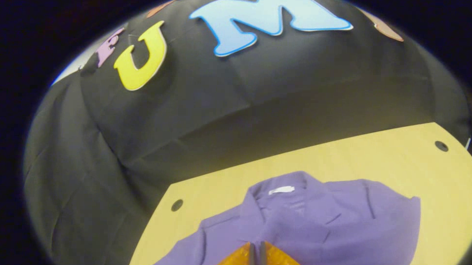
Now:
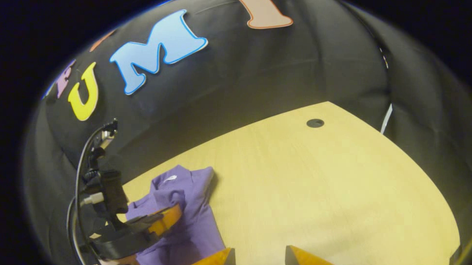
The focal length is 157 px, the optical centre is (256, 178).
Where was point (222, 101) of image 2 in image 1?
[357, 96]
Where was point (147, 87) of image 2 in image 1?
[257, 51]
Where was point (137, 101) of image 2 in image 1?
[236, 66]
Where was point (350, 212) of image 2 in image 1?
out of view
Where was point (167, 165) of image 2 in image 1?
[262, 167]
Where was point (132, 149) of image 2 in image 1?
[207, 137]
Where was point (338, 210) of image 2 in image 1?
out of view
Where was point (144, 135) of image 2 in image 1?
[235, 118]
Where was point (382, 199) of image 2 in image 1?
out of view
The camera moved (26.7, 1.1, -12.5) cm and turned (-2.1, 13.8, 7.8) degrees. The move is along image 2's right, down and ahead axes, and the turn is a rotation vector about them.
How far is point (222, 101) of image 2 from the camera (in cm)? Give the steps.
Same point in image 1: (357, 96)
Lens distortion: too large to triangulate
Estimated depth: about 45.6 cm
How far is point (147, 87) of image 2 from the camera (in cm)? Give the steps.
Same point in image 1: (257, 51)
Lens distortion: too large to triangulate
Estimated depth: about 34.1 cm
